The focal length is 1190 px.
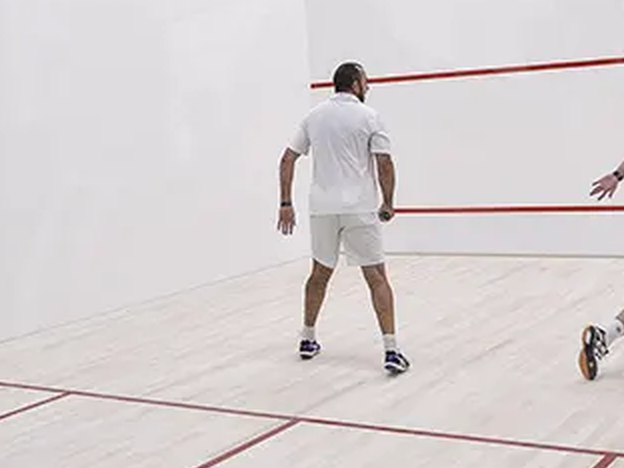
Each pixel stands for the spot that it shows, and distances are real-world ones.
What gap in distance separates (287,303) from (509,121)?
175 cm

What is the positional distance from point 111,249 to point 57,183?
0.39 m

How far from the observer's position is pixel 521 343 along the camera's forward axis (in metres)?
3.56

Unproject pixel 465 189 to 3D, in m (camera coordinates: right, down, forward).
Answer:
(0.76, -0.22, 5.92)

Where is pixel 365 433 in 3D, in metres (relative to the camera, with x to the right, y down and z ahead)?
(0.12, 0.44, 2.62)

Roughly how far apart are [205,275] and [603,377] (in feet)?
8.25

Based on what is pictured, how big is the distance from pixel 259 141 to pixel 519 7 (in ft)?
4.55

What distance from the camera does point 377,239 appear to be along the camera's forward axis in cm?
325

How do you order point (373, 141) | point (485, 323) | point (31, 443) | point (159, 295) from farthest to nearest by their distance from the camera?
point (159, 295) > point (485, 323) > point (373, 141) > point (31, 443)

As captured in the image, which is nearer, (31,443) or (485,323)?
(31,443)

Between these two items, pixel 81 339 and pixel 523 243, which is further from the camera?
pixel 523 243

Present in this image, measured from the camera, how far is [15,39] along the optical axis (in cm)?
419

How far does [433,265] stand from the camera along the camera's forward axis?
5.59 m

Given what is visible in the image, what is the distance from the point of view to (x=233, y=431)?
8.89ft

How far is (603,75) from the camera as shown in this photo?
18.0 ft

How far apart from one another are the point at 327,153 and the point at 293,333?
0.92 m

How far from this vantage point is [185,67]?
203 inches

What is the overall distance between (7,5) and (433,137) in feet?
8.28

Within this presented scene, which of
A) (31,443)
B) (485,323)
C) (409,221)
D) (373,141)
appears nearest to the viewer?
(31,443)

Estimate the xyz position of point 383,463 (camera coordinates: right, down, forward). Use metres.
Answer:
(0.14, 0.46, 2.39)

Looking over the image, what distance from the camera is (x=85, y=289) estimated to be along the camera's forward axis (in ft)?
14.8

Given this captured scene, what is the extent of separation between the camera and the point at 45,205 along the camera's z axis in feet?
14.2

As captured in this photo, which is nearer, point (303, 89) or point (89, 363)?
point (89, 363)
